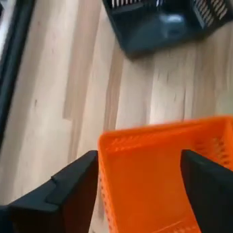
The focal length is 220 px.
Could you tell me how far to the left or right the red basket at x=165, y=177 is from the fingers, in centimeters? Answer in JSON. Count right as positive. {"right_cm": 4.2}
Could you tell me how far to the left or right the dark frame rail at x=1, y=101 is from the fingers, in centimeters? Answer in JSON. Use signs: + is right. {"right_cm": -16.5}
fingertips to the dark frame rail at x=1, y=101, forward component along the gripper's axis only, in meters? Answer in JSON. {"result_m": 0.170}
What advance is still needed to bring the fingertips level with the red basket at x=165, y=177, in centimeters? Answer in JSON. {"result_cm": 13.2}
